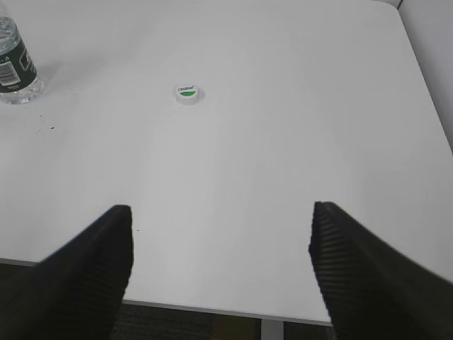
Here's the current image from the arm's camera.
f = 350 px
1. Width across the white cap near (187, 93), please. Answer in a sentence.
The width of the white cap near (187, 93) is 3.1cm.
2. Looking at this photo, what's the depth of the bottle? Answer in a sentence.
In camera coordinates, the bottle has a depth of 42.5cm.
3. Can you estimate how far the bottle near (21, 85) is from the white cap near (187, 93)? Answer in a sentence.
In the real scene, the white cap near (187, 93) and the bottle near (21, 85) are separated by 20.1cm, point to point.
4. What distance is the white cap near (187, 93) from the camera at? Answer in a sentence.
The z-distance from the camera to the white cap near (187, 93) is 46.2cm.
